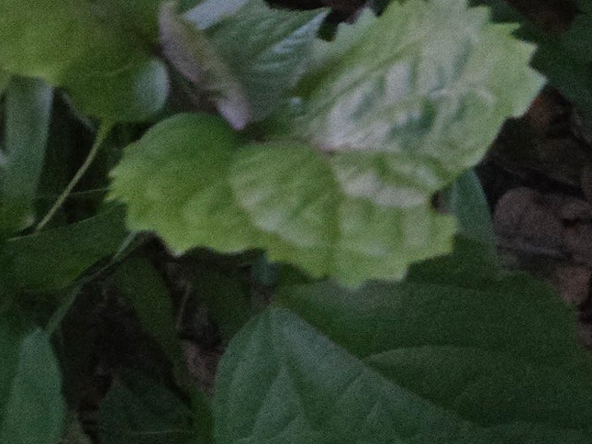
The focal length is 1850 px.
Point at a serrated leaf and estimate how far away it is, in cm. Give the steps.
Position in the image: (340, 149)
Edges: (132, 225), (528, 65)
Size in pixels = √((528 - 132)² + (225 - 65)²) = 427 px
Real size ≈ 8.4 cm
Depth = focal length × real size / size in pixels = 1850 × 8.4 / 427 = 36.4 cm
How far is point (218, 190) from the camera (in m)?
0.37
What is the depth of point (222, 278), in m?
0.55
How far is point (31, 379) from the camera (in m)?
0.44
